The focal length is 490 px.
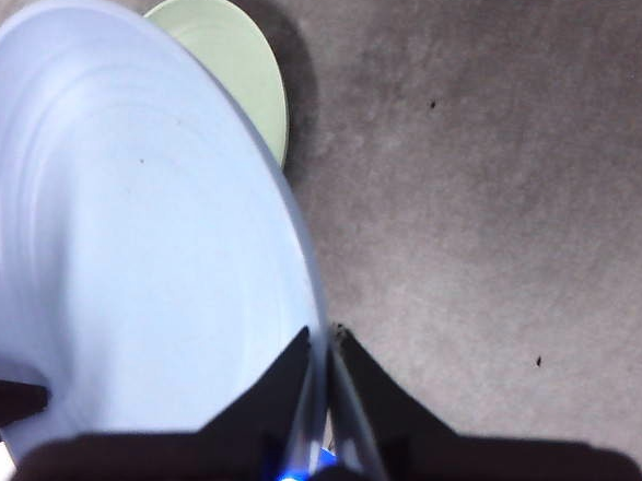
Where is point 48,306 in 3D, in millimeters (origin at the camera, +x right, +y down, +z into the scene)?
(-121, 29, 222)

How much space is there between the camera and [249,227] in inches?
6.21

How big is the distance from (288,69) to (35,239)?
0.725 feet

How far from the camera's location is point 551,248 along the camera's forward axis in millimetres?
282

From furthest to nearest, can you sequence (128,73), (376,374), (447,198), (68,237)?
1. (447,198)
2. (68,237)
3. (128,73)
4. (376,374)

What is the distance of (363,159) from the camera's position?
340mm

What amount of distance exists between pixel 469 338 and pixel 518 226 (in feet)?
0.251

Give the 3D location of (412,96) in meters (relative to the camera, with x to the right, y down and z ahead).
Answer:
(0.059, -0.093, 0.319)

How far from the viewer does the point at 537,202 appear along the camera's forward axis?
11.21 inches

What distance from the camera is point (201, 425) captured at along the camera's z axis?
0.613ft

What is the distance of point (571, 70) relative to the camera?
0.892 ft

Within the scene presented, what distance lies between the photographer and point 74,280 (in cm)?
21.2

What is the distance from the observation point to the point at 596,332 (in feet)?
0.898

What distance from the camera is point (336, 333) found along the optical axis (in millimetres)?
125

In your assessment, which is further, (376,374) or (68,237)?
(68,237)

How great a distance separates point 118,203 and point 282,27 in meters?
0.233

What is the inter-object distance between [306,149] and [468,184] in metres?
0.122

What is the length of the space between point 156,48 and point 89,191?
0.249 ft

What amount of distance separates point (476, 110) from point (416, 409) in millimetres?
249

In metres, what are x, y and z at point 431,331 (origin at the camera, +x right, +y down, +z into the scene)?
(0.073, 0.060, 0.323)

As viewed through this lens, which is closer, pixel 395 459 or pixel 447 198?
pixel 395 459

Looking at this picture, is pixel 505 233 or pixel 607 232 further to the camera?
pixel 505 233

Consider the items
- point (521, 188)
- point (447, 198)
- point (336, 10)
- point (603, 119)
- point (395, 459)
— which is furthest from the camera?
point (336, 10)
